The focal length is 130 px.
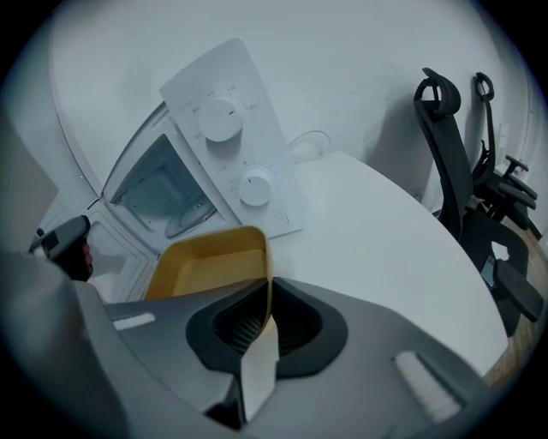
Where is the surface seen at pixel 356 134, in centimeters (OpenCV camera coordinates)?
(33.2, -33.8, 41.7)

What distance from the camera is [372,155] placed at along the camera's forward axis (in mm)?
461

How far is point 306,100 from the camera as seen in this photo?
355 millimetres

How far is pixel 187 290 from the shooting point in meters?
0.145

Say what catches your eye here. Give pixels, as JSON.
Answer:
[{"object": "yellow container", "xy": [206, 271]}, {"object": "microwave", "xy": [236, 145]}]

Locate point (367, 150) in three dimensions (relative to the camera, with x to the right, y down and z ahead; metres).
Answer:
(0.403, -0.292, 0.450)

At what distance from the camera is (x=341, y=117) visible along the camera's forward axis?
38.3 cm

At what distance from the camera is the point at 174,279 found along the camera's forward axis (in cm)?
14.9

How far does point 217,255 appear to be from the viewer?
0.518 ft

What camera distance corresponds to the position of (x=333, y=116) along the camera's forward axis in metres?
0.383

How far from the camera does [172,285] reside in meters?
0.146
